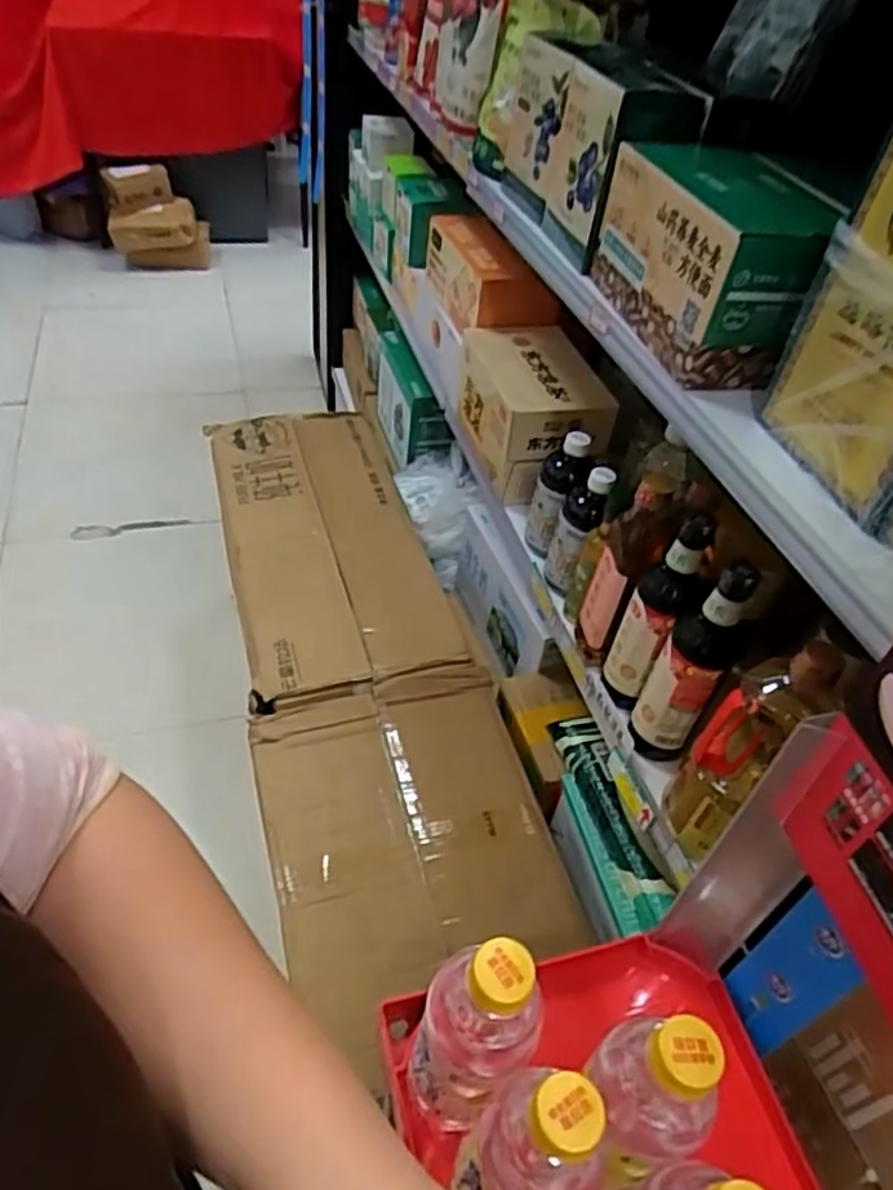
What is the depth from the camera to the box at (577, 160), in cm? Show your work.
Edge pixels: (703, 96), (566, 256)
Real size across the line of sight ≈ 23.7 cm
Size in the image = sqrt((703 - 566)^2 + (256 - 96)^2) = 211 px
Focal length ≈ 770 px
Depth = focal length * real size / size in the image = 770 * 23.7 / 211 = 86.5 cm
